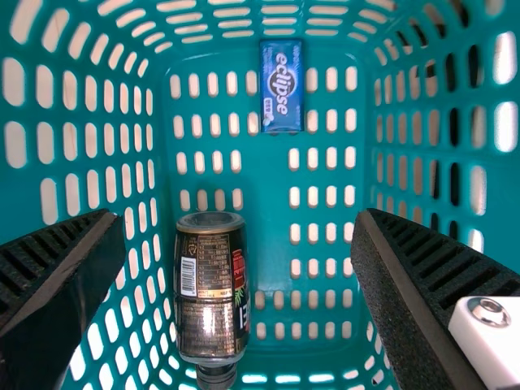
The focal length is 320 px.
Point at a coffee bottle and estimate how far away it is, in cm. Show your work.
Position in the image: (211, 288)
Opposite edges: (174, 301), (247, 299)
Apparent span = sqrt((247 - 174)^2 + (301 - 299)^2) = 73 px
Physical span ≈ 6.4 cm
Depth = focal length * physical span / apparent span = 320 * 6.4 / 73 = 28.1 cm
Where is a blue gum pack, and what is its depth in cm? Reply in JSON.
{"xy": [282, 86], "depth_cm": 26.9}
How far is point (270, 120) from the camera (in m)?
0.274
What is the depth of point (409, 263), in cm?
8.6
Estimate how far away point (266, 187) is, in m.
0.310
